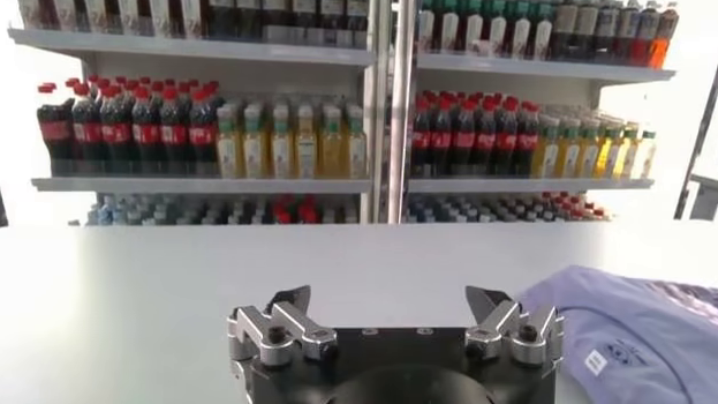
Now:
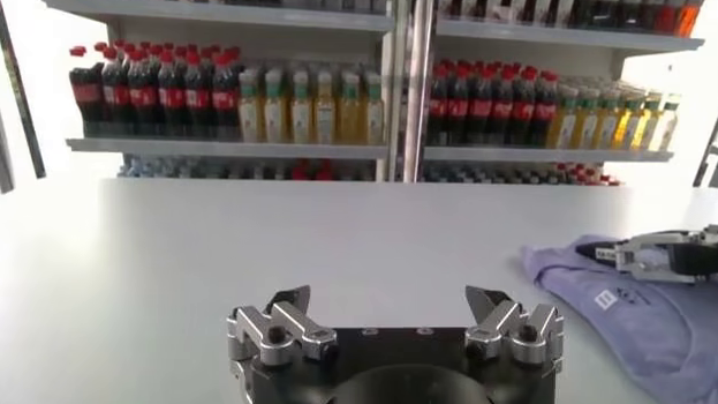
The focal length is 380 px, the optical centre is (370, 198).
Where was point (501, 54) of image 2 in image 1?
[482, 86]
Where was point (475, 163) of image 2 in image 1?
[460, 194]
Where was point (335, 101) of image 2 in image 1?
[317, 134]
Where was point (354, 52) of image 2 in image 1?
[335, 85]
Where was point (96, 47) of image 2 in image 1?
[67, 84]
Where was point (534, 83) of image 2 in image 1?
[515, 114]
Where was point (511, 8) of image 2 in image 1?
[490, 42]
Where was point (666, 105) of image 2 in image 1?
[644, 134]
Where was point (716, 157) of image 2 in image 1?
[696, 184]
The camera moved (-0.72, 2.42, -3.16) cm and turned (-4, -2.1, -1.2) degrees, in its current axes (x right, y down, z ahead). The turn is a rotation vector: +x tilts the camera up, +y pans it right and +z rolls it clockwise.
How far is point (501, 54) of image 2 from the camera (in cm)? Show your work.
Same point in image 1: (482, 86)
Lens distortion: small
With the camera's turn undone = (482, 86) rotated by (4, 2.1, 1.2) degrees = (503, 58)
Parallax in y = 58 - 54 = 4 px, too small to triangulate
Depth by eye ~ 145.7 cm
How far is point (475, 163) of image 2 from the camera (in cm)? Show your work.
Same point in image 1: (460, 194)
Lens distortion: small
With the camera's turn undone = (460, 194) rotated by (4, 2.1, 1.2) degrees = (475, 169)
Parallax in y = 169 - 163 = 6 px, too small to triangulate
Depth by eye ~ 147.4 cm
